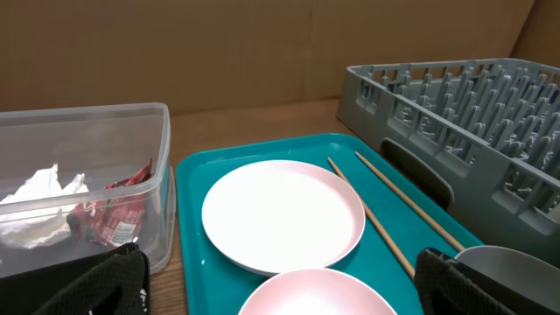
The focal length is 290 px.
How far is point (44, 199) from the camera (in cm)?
20.8
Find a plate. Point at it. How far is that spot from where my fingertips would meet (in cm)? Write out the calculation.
Where the fingertips would meet: pixel (278, 258), depth ≈ 9.5 cm
Plate: pixel (284, 217), depth ≈ 34.0 cm
Ahead = object depth - fingertip depth = 34.0 - 9.5 = 24.5 cm
Right of the fingertips ≈ 0.6 cm
Down from the fingertips ≈ 3.7 cm
Total distance = √(ahead² + right² + down²) = √(24.5² + 0.6² + 3.7²) = 24.8 cm
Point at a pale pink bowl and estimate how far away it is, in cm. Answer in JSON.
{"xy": [321, 291], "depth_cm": 22.8}
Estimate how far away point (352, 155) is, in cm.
47.1
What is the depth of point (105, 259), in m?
0.079
